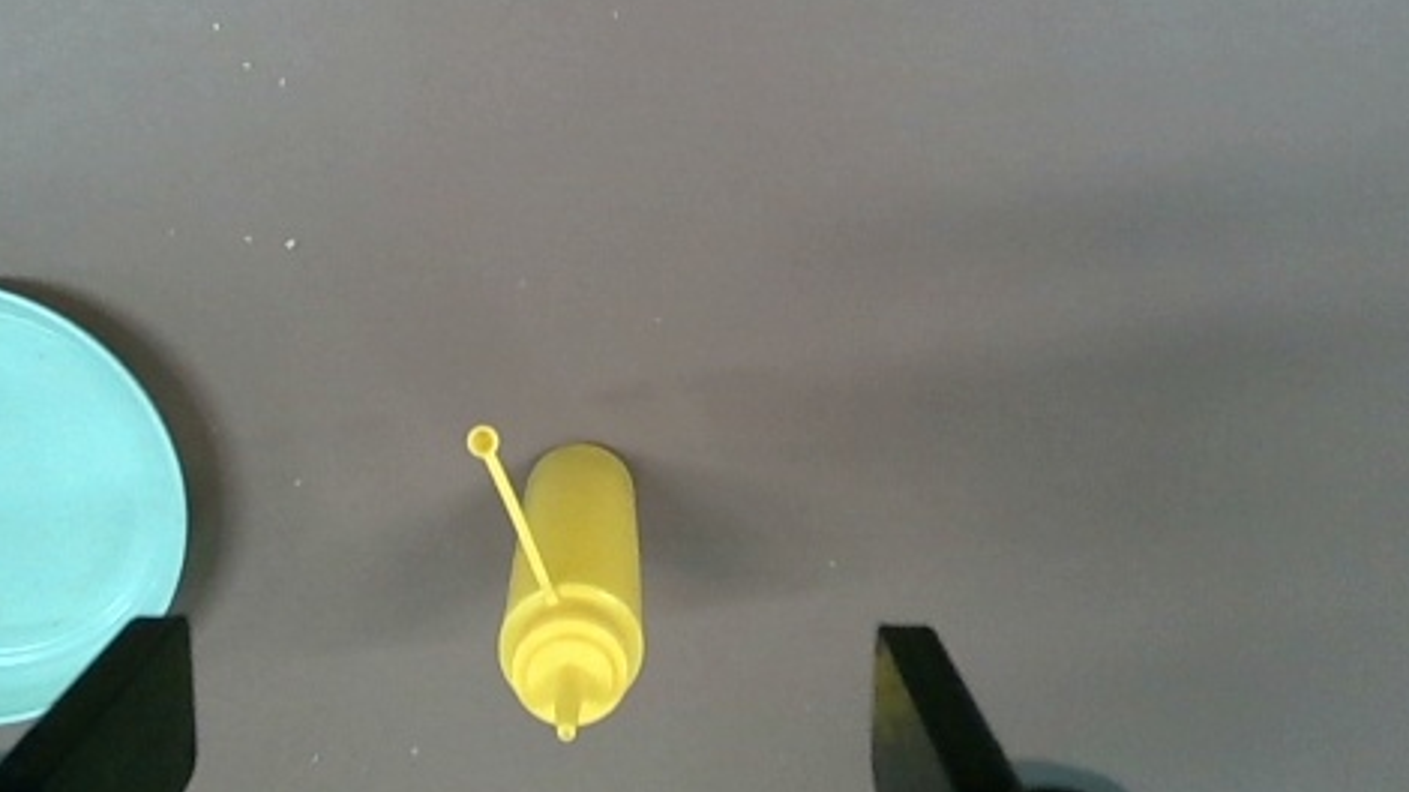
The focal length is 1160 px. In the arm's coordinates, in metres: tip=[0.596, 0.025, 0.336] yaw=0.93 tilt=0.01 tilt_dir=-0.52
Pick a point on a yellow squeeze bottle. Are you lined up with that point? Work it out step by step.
Yellow squeeze bottle: pixel (571, 625)
Going straight down, the gripper lands at: (588, 269)
Offset right in the image ≈ -0.004 m
Offset up in the image ≈ -0.092 m
Image right, in the arm's axes = (cos(yaw), sin(yaw)) = (cos(0.93), sin(0.93)) = (0.598, 0.802)
Image up, in the arm's axes = (-sin(yaw), cos(yaw)) = (-0.802, 0.598)
Move = offset right · image right + offset up · image up = -0.004 · (0.598, 0.802) + (-0.092) · (-0.802, 0.598) = (0.071, -0.058) m
Target = tip + move = (0.596, 0.025) + (0.071, -0.058) = (0.667, -0.033) m
Distance to move = √(0.071² + (-0.058)²) = 0.092 m
Lined up (within 0.02 m)? 0.092 ≥ 0.02, so no
